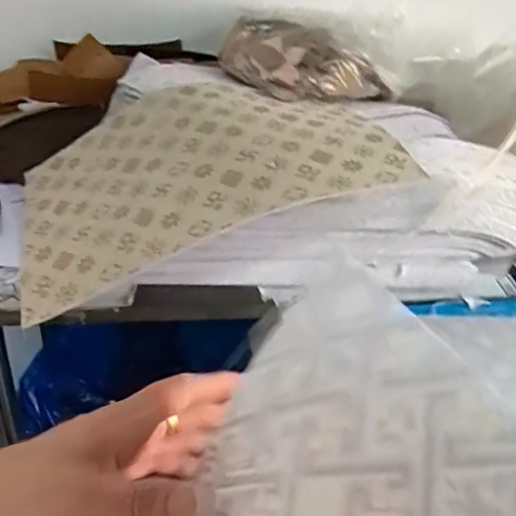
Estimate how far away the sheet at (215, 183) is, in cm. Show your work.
Endpoints: (20, 321), (420, 167)
Actual span ~ 46.7 cm
Span in pixels = sqrt((420 - 20)**2 + (321 - 167)**2) = 429 px
Focal length ~ 540 px
Distance = focal length * actual span / span in pixels = 540 * 46.7 / 429 = 58.8 cm
